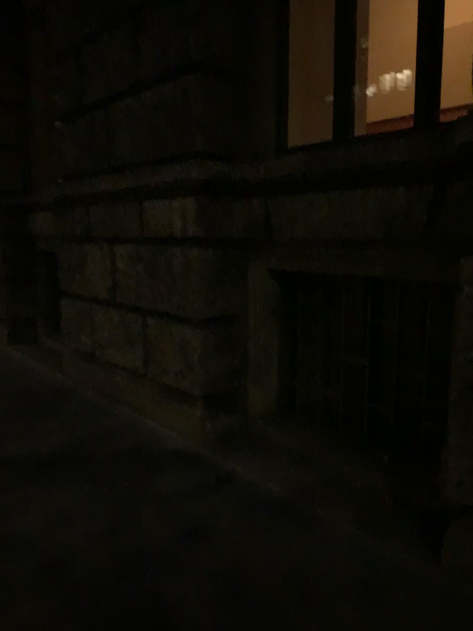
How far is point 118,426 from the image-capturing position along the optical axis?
3.83 meters

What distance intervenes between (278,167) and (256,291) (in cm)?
86

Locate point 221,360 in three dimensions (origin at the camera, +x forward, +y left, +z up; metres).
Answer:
(3.47, 0.09, -0.34)

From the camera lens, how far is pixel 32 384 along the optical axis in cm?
484

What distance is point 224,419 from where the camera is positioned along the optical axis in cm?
350

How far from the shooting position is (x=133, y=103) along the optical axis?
3.65 metres

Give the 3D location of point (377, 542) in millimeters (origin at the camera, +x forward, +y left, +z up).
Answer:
(2326, -625, -1032)

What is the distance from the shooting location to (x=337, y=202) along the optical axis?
2777mm

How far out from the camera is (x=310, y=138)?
4043 mm

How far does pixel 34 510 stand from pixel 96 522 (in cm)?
37

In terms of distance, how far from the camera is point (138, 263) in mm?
3834

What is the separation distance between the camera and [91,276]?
448 cm

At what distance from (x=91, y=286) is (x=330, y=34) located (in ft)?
9.13

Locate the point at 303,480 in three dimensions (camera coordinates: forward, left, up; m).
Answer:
(2.87, -0.37, -0.94)

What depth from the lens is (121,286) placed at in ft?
13.4
